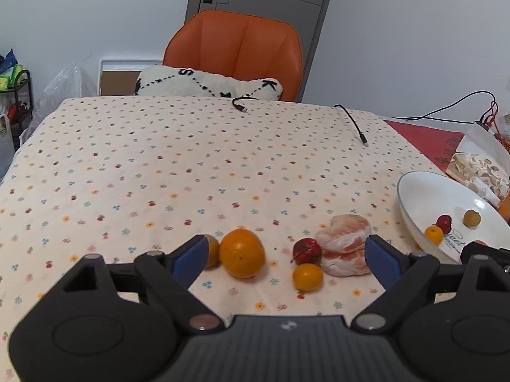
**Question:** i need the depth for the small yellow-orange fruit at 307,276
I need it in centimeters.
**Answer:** Approximately 21.9 centimeters.

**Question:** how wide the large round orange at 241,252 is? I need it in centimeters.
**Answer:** Approximately 3.7 centimeters.

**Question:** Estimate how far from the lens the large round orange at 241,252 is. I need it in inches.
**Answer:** Approximately 8.2 inches.

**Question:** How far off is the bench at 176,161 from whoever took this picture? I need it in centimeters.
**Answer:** Approximately 33.7 centimeters.

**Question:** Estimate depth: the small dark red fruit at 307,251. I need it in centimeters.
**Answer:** Approximately 23.8 centimeters.

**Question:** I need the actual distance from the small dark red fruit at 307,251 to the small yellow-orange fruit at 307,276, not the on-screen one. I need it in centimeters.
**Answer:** Approximately 2.6 centimeters.

